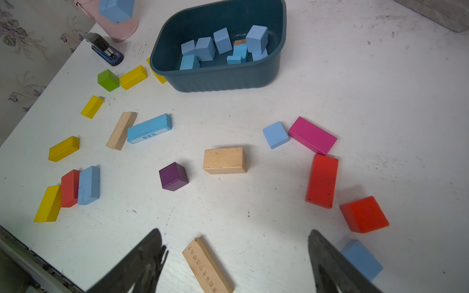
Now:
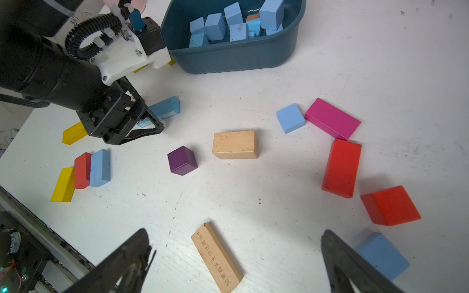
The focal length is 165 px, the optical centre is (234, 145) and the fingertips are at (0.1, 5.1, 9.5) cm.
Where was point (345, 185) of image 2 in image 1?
[325, 196]
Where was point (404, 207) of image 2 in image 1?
[375, 215]
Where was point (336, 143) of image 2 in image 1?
[316, 158]
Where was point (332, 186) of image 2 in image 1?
[314, 198]
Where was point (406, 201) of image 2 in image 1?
[377, 209]
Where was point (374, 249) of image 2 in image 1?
[352, 254]
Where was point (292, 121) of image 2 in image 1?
[277, 138]
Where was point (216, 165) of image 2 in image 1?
[206, 180]
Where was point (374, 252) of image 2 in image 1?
[353, 258]
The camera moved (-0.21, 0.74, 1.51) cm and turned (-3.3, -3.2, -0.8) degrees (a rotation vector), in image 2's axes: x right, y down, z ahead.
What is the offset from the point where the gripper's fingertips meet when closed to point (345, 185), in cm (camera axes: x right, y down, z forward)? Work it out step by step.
Same point in image 1: (325, 196)
Lens distortion: small
With the camera's turn undone = (325, 196) rotated by (3.3, 3.2, 0.8) degrees = (335, 189)
Disparity in x = 335 − 345 = -10 px
Pixels from centre = 335 − 234 = 101 px
Depth = (focal length × move right − pixels from centre × move ahead) / disparity = (165 × (-0.21) − 101 × 1.51) / (-10) = (-34.65 − 152.51) / (-10) = -187.16 / (-10) = 18.7 cm
Right of the camera ≈ 12.5 cm
Down from the camera ≈ 4.2 cm
Offset = (right, down, depth) − fingertips = (12.5, 4.2, 18.7) − (0.1, 5.1, 9.5) = (12.4, -0.9, 9.2) cm
Would the fingertips close on that exact spot? no
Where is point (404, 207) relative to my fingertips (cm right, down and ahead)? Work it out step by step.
Same point in image 1: (375, 215)
Lens distortion: small
With the camera's turn undone = (375, 215) rotated by (3.3, 3.2, 0.8) degrees = (387, 209)
Disparity in x = 387 − 404 = -17 px
Pixels from centre = 387 − 234 = 153 px
Depth = (focal length × move right − pixels from centre × move ahead) / disparity = (165 × (-0.21) − 153 × 1.51) / (-17) = (-34.65 − 231.03) / (-17) = -265.68 / (-17) = 15.6 cm
Right of the camera ≈ 16.1 cm
Down from the camera ≈ 5.5 cm
Offset = (right, down, depth) − fingertips = (16.1, 5.5, 15.6) − (0.1, 5.1, 9.5) = (16.0, 0.4, 6.1) cm
Would the fingertips close on that exact spot? no
